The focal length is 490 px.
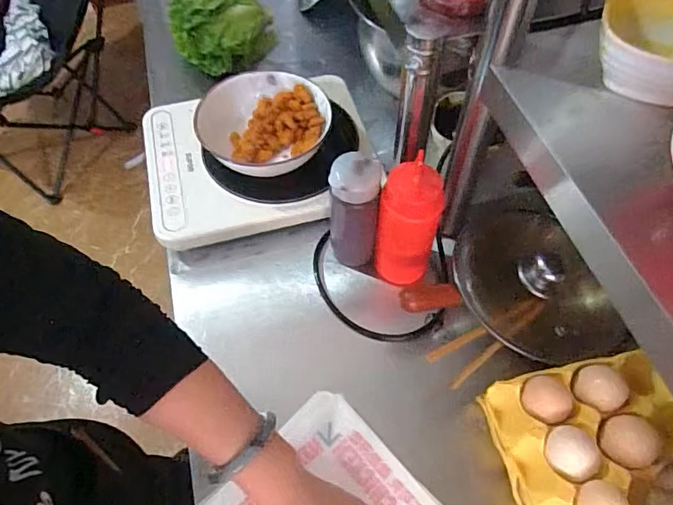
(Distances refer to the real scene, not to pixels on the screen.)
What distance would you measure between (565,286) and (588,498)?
22.9 cm

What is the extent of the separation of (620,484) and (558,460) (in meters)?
0.048

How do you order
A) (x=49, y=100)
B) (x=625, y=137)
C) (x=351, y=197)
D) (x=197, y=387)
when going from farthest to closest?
(x=49, y=100) > (x=351, y=197) > (x=625, y=137) > (x=197, y=387)

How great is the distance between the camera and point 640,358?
46.7 cm

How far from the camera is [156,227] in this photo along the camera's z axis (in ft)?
2.005

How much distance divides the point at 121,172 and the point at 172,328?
4.737 ft

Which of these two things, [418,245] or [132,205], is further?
[132,205]

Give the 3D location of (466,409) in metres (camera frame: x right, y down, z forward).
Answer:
(0.145, 0.175, 0.559)

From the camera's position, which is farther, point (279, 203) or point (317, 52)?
point (317, 52)

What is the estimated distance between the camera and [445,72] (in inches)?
27.45

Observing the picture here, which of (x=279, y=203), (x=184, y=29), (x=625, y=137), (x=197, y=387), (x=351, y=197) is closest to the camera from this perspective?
(x=197, y=387)

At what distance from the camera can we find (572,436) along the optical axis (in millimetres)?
426

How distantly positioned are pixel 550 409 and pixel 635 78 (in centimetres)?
28.2

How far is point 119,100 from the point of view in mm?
1682

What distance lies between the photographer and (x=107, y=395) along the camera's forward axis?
0.381 m

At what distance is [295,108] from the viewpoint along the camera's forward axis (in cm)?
65.9

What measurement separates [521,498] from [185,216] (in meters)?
0.477

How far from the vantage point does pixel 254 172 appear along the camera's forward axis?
23.98 inches

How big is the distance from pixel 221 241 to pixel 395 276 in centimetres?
22.6

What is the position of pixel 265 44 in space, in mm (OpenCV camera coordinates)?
(-126, -369, 860)

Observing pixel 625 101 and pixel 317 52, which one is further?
pixel 317 52

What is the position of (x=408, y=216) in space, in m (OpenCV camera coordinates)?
(0.071, -0.037, 0.493)

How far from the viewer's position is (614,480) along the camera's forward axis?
1.358 ft
